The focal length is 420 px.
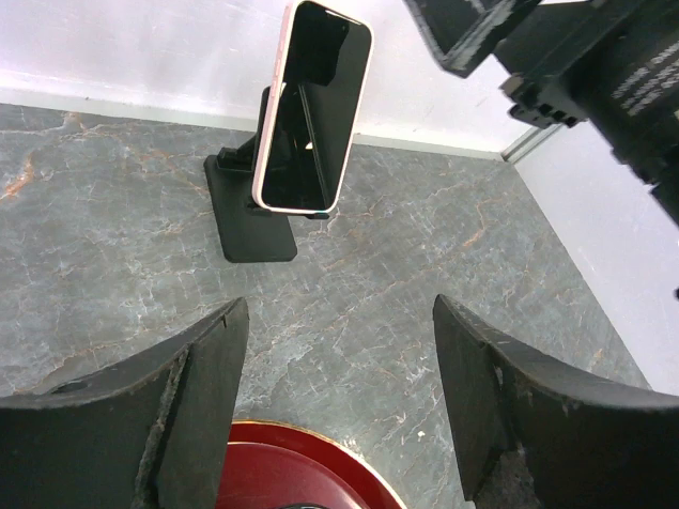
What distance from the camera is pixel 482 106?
0.666 m

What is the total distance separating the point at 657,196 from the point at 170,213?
13.16 inches

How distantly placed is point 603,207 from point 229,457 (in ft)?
2.414

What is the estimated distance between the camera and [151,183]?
1.192 feet

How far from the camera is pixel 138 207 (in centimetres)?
34.5

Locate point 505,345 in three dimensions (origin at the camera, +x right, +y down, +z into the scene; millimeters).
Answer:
(39, 22, 98)

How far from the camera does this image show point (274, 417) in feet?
1.041

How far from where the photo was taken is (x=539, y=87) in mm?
177

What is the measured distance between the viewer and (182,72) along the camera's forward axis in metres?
0.406

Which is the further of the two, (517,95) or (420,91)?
(420,91)

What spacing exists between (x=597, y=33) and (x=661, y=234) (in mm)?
661

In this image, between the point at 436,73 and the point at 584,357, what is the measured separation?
0.452 meters

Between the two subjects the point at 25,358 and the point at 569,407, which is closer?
the point at 569,407

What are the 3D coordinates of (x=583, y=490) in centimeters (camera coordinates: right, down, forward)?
(3.7, 3.6, 6.2)

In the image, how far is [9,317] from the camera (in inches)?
10.31

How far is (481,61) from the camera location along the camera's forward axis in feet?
0.590

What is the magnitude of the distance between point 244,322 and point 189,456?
0.183 feet

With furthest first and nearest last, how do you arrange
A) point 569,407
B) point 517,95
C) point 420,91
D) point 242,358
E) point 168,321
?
point 420,91 > point 168,321 > point 517,95 > point 242,358 > point 569,407

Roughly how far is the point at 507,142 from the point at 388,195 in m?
0.407

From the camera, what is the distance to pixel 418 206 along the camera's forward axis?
1.839ft

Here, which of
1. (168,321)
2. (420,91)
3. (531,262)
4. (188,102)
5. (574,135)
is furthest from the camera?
(574,135)

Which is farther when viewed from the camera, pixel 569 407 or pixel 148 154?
pixel 148 154

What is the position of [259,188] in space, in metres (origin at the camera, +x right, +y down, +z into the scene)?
(-0.059, -0.049, 0.312)
